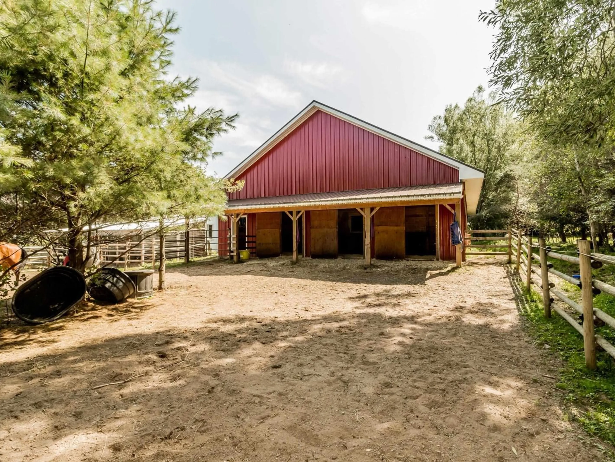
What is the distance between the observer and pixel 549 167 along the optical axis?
11980mm

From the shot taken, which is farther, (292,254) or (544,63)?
(292,254)

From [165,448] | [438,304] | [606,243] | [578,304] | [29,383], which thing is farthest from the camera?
[606,243]

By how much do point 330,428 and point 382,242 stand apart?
1124cm

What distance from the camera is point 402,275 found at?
9914 millimetres

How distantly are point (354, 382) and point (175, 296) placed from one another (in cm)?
592

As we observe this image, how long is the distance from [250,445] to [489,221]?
28.1 m

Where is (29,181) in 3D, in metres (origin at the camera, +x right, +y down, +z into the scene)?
(-3.19, -0.56, 3.45)

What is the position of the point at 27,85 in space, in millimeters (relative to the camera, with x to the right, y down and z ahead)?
(-3640, -1879, 3911)

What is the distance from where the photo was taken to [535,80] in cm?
495

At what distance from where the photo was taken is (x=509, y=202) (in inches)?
961

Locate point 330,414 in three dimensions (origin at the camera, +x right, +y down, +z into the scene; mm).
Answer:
(197, 1595, 2575)

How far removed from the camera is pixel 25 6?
10.0 feet

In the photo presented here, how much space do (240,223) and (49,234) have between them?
38.2 feet

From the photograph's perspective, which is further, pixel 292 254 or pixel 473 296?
pixel 292 254

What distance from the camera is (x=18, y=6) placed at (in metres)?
3.02

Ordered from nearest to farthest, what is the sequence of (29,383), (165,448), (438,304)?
(165,448), (29,383), (438,304)

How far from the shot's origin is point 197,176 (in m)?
5.97

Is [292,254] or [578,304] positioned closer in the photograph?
[578,304]

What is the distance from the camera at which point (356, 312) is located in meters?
5.82

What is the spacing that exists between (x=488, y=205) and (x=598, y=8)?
2382cm

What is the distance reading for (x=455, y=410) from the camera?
8.48 feet

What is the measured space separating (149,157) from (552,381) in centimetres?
580
